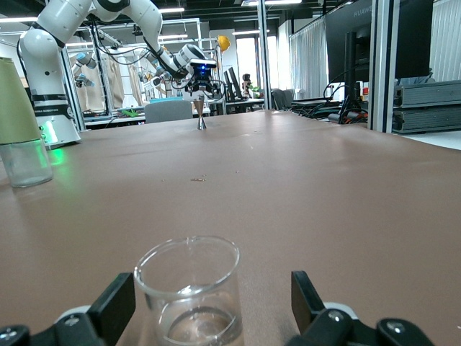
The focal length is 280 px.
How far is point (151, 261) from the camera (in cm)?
23.3
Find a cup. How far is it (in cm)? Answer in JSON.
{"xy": [186, 277], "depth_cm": 21.9}
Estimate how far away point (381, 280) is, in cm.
19.4
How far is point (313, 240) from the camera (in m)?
0.252
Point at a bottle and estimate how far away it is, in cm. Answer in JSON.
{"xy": [23, 151], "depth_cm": 51.3}
